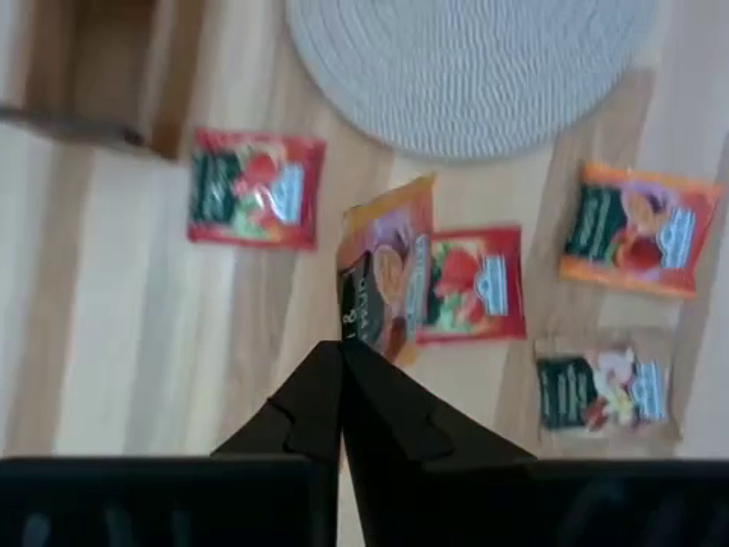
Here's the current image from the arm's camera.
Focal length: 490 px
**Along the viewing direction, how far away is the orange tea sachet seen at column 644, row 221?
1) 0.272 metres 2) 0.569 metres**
1

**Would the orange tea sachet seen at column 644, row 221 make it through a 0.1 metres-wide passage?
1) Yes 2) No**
1

